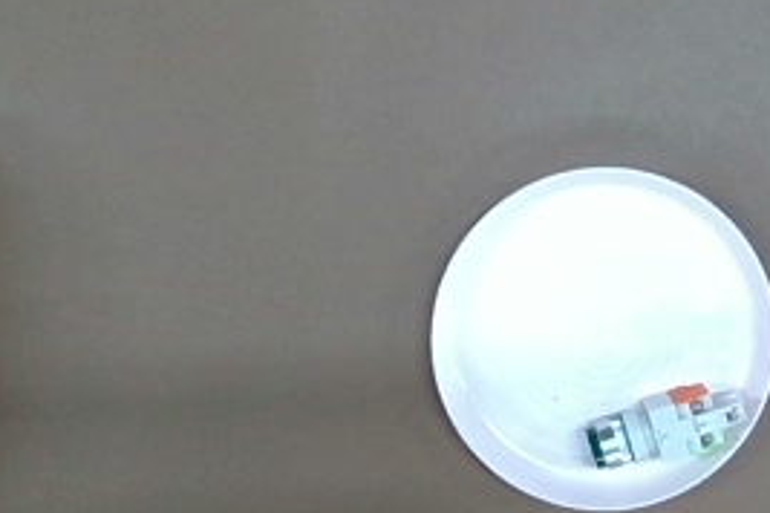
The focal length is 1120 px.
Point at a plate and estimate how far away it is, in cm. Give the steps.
Pixel: (578, 283)
Edges: (605, 168), (605, 511)
Size in the image = 511 - 168 = 343 px
Actual size: about 18.5 cm
Distance from the camera = focal length * actual size / size in the image = 1120 * 18.5 / 343 = 60.4 cm
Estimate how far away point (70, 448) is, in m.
0.63
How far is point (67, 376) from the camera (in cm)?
62.5
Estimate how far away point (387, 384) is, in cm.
62.0
